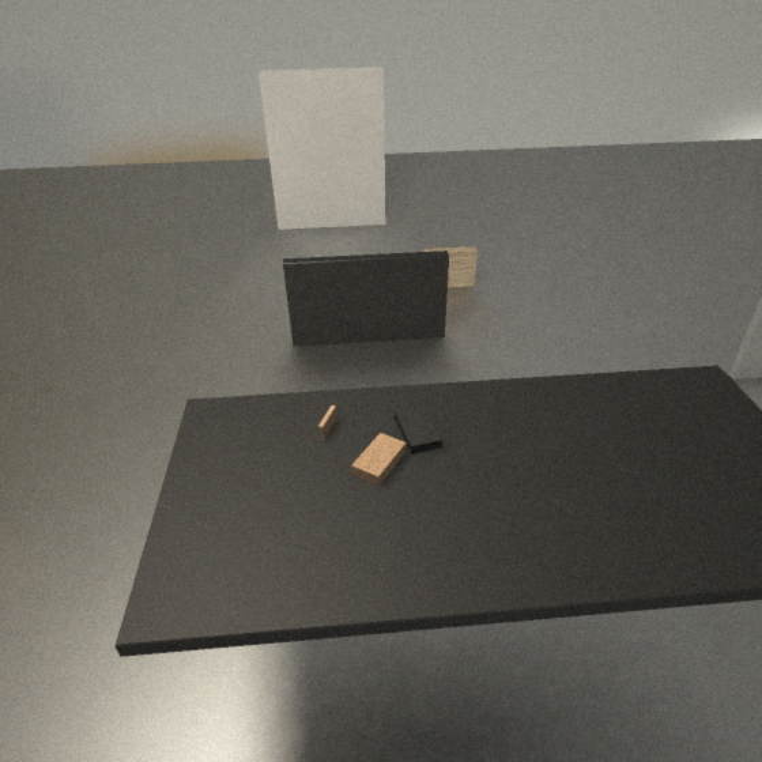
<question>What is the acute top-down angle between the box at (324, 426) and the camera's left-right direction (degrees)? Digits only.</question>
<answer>72</answer>
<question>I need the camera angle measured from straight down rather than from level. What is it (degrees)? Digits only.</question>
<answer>54</answer>
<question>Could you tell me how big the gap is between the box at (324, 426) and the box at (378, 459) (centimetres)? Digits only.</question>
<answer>9.5</answer>
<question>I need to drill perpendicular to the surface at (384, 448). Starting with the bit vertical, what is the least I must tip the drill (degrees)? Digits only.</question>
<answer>0</answer>
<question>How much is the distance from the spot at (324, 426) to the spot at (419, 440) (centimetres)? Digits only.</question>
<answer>17.8</answer>
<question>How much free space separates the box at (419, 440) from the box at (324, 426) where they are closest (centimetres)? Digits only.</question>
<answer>11.3</answer>
